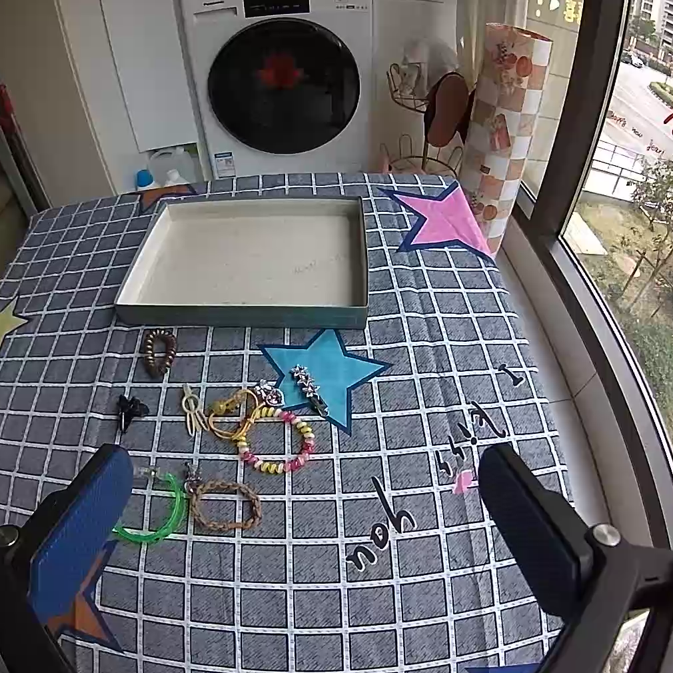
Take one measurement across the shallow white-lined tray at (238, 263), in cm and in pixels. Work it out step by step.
Actual size ≈ 29.9 cm
Edge pixels: (132, 262), (366, 262)
Apparent size = 366 - 132 = 234 px
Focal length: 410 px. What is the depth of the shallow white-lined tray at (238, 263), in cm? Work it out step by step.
Depth = focal length · actual size / apparent size = 410 · 29.9 / 234 = 52.4 cm
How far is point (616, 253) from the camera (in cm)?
92.2
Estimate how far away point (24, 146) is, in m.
0.89
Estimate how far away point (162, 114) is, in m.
1.23
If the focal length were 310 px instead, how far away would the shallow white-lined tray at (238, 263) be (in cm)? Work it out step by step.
Depth = focal length · actual size / apparent size = 310 · 29.9 / 234 = 39.6 cm
